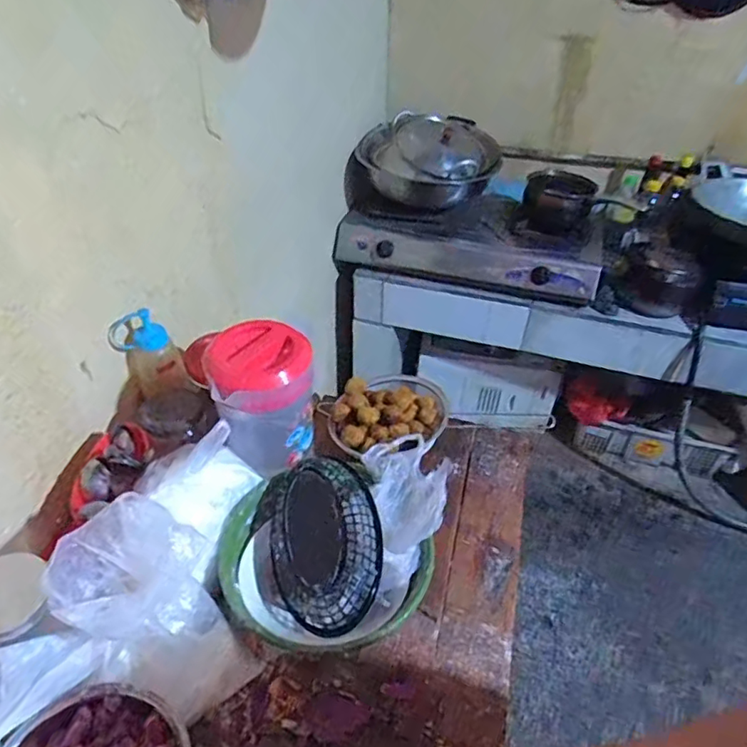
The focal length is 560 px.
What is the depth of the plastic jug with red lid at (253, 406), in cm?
72.4
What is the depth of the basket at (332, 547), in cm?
64.6
